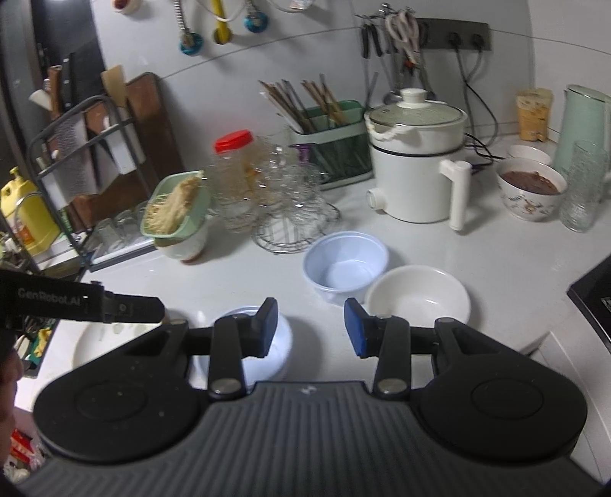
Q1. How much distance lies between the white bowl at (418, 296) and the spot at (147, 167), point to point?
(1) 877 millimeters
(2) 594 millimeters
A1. 2

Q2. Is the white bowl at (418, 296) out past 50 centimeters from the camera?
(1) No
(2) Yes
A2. 1

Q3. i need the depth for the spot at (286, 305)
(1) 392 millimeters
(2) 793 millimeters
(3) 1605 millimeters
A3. 1

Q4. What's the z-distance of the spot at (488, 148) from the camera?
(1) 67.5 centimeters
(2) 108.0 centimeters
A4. 1

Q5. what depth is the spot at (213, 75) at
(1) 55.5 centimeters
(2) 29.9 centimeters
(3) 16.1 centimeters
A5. 1

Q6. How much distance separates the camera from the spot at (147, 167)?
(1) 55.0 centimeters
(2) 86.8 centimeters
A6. 1

